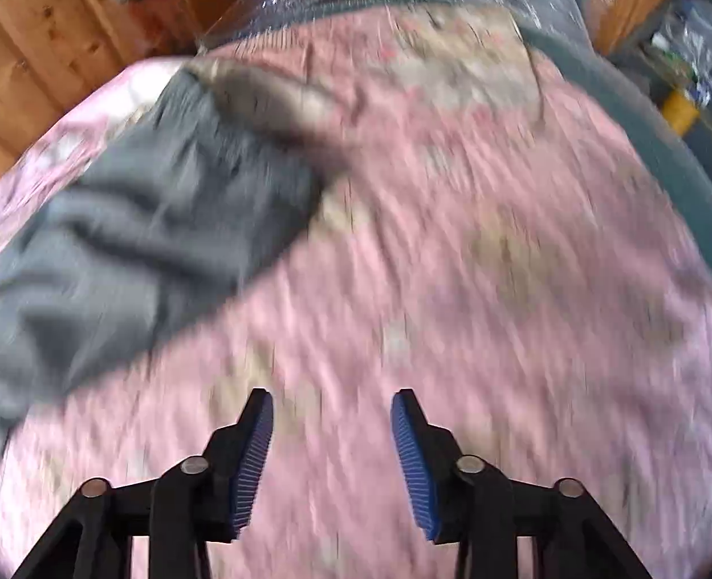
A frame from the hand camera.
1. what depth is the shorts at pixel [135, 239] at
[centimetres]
18.0 centimetres
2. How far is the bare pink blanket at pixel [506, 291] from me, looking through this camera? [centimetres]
18.0 centimetres
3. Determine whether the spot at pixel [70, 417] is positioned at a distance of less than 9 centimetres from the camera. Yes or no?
no
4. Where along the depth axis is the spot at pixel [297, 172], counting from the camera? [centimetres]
19.0 centimetres
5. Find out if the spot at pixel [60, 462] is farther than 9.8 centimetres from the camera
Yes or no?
yes
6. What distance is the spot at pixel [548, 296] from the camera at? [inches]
7.1 inches
